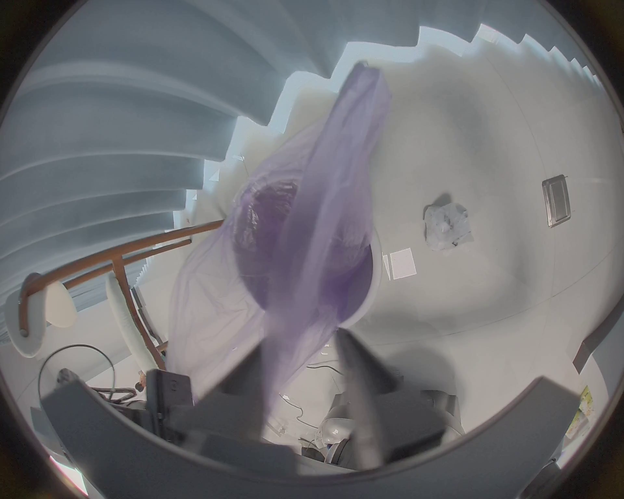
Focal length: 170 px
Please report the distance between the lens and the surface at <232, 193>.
Roughly 539 millimetres.
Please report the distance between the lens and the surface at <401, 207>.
Roughly 349 millimetres.
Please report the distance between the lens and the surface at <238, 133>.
Roughly 461 millimetres.
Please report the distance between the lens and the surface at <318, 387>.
Roughly 636 millimetres.
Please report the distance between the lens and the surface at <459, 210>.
Roughly 242 millimetres.
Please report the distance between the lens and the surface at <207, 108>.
Roughly 322 millimetres.
